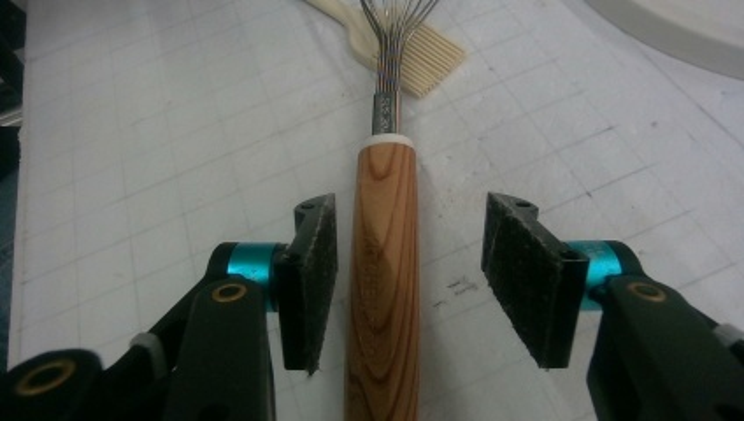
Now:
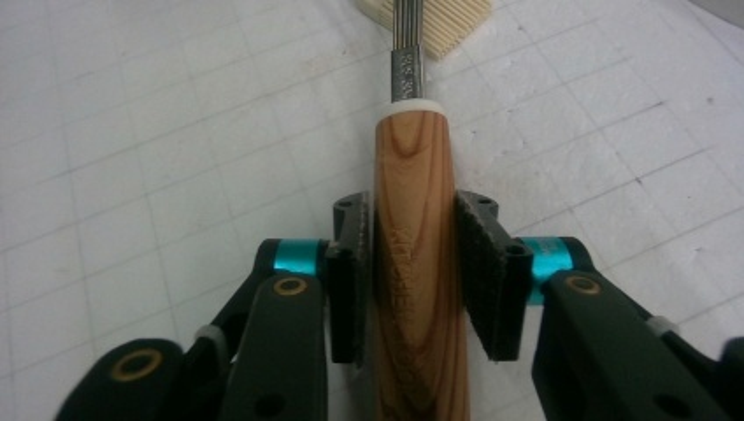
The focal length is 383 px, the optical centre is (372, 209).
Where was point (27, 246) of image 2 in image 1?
[93, 256]
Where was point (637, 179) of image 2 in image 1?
[588, 193]
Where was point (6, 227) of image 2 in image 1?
[78, 241]
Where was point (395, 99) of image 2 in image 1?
[375, 133]
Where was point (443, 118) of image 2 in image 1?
[410, 148]
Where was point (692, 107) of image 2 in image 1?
[638, 131]
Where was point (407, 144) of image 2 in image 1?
[381, 169]
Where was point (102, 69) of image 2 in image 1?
[152, 116]
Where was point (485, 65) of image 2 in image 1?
[459, 101]
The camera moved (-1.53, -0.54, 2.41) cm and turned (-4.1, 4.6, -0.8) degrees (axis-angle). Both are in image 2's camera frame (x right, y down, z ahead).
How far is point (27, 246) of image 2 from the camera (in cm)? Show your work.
In image 1: (93, 256)
Lens distortion: small
Corrected for the turn = (93, 256) rotated by (4.1, -4.6, 0.8) degrees = (44, 226)
Disparity in y = 226 - 246 = -20 px
Pixels from centre = 226 - 209 = 17 px
Depth = (focal length * move down - pixels from centre * move ahead) / disparity = (383 * (-0.54) - 17 * 2.41) / (-20) = (-206.82 - 40.97) / (-20) = -247.79 / (-20) = 12.4 cm
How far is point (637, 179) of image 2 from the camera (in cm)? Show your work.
In image 1: (588, 193)
Lens distortion: small
Corrected for the turn = (588, 193) rotated by (4.1, -4.6, 0.8) degrees = (550, 169)
Disparity in x = 550 - 637 = -87 px
Pixels from centre = 550 - 372 = 178 px
Depth = (focal length * move right - pixels from centre * move ahead) / disparity = (383 * (-1.53) - 178 * 2.41) / (-87) = (-585.99 - 428.98) / (-87) = -1014.97 / (-87) = 11.7 cm
